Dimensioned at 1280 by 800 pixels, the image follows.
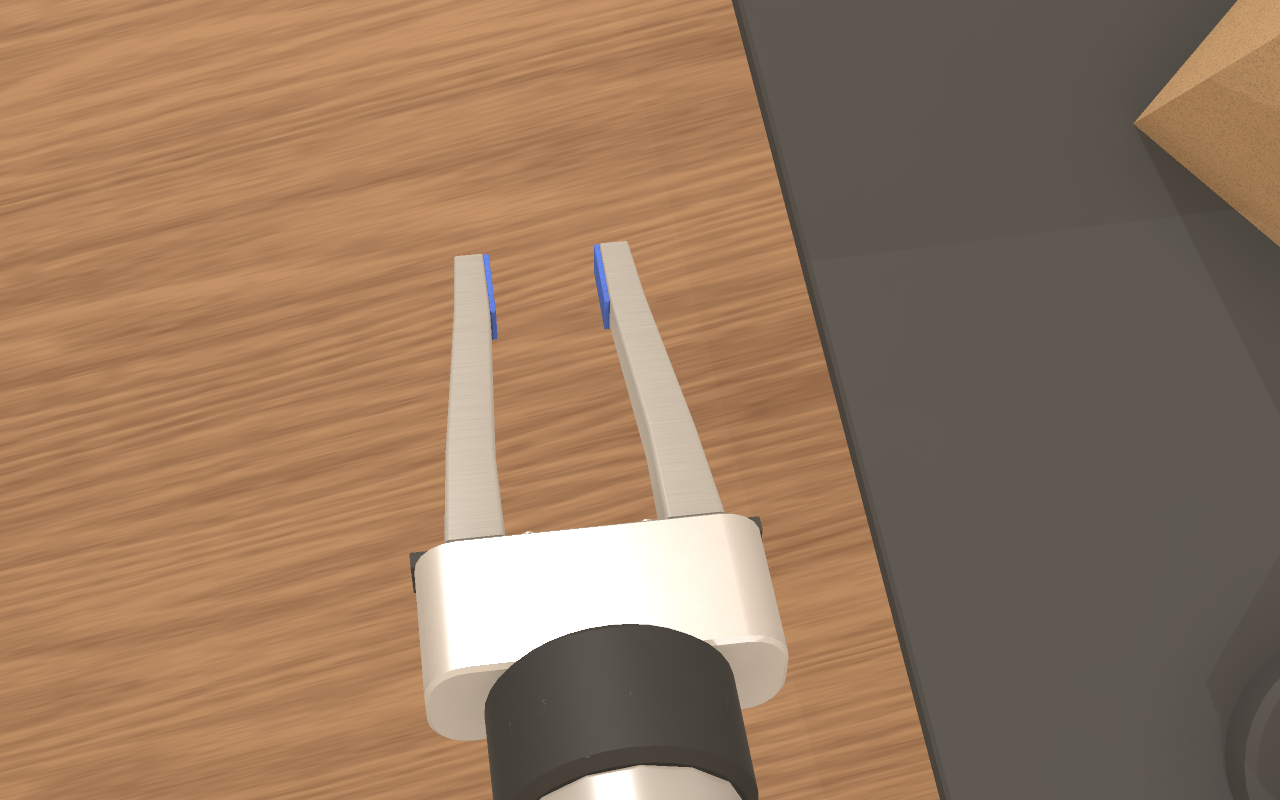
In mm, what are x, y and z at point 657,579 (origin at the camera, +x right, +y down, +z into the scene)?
(5, 50, 525)

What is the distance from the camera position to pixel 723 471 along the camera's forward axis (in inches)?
58.98

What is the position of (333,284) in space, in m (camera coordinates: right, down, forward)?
(-0.244, -0.092, 1.501)

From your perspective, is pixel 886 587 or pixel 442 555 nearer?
pixel 442 555

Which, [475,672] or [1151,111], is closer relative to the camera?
[475,672]

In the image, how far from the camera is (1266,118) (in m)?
0.699

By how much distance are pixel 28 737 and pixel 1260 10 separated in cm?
114.0

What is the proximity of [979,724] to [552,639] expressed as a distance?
35.5 cm

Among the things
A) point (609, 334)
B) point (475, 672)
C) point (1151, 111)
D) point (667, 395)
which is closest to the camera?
point (475, 672)

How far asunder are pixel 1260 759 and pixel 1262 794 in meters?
0.014

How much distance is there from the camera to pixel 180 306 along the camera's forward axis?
150.1cm

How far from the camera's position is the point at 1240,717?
0.797 metres

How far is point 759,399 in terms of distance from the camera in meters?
1.498

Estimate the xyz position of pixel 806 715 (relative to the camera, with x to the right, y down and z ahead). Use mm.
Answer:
(132, 250, 1496)

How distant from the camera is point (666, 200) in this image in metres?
1.500

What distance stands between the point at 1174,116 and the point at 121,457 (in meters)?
0.977

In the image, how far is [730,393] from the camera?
149.9 cm

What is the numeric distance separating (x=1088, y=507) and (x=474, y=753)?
79.1cm

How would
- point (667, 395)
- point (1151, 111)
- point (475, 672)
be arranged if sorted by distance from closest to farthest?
point (475, 672) → point (667, 395) → point (1151, 111)

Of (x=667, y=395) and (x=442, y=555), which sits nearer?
(x=442, y=555)

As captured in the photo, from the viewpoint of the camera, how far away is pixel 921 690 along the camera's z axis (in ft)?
2.673

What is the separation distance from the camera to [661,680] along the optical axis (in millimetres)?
485

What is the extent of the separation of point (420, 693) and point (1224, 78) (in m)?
0.958
